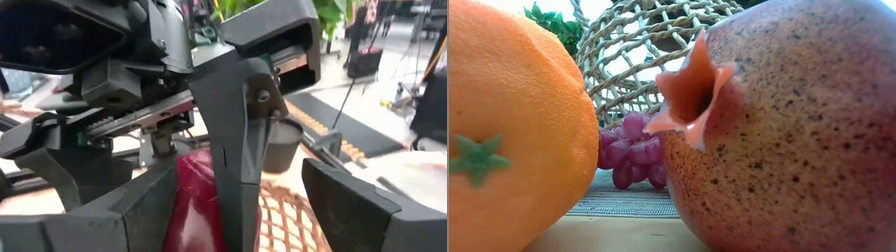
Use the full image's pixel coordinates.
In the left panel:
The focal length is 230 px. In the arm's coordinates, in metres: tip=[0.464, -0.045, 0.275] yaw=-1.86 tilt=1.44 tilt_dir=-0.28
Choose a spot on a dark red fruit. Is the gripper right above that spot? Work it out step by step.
Dark red fruit: pixel (195, 195)
Going straight down, the gripper lands at: (243, 166)
Gap right in the picture ≈ -0.022 m
Gap up in the picture ≈ -0.013 m
Picture right, in the arm's axes = (cos(yaw), sin(yaw)) = (cos(-1.86), sin(-1.86)) = (-0.285, -0.958)
Picture up, in the arm's axes = (-sin(yaw), cos(yaw)) = (0.958, -0.285)
Move = gap right × picture right + gap up × picture up = -0.022 × (-0.285, -0.958) + (-0.013) × (0.958, -0.285) = (-0.006, 0.025) m
Target = tip + move = (0.464, -0.045) + (-0.006, 0.025) = (0.458, -0.020) m
Distance to move = √((-0.006)² + 0.025²) = 0.026 m
Lined up (within 0.02 m)? 0.026 ≥ 0.02, so no
